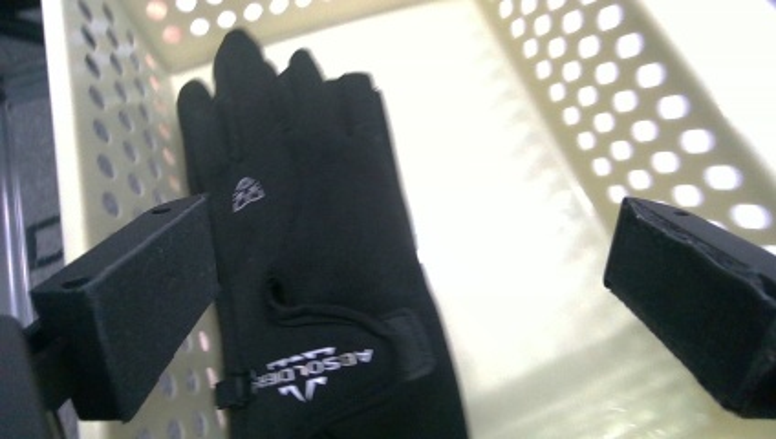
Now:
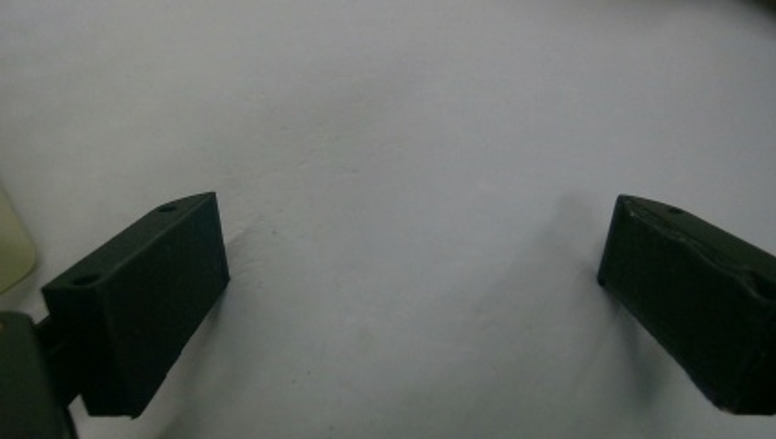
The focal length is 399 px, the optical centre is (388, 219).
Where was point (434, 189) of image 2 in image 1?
out of view
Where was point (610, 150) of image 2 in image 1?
out of view
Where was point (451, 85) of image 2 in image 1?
out of view
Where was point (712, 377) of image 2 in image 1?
on the gripper
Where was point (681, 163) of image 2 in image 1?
out of view
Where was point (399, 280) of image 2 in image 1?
out of view
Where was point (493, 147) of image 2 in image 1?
out of view
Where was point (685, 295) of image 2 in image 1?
on the gripper
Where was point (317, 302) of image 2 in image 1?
out of view
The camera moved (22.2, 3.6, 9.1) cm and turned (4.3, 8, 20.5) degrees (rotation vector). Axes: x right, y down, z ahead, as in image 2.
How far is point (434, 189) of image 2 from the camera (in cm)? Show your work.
Match in image 1: out of view, so can't triangulate
Estimated depth ≈ 10.8 cm
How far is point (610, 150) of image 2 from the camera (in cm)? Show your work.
Match in image 1: out of view, so can't triangulate
Estimated depth ≈ 11.4 cm
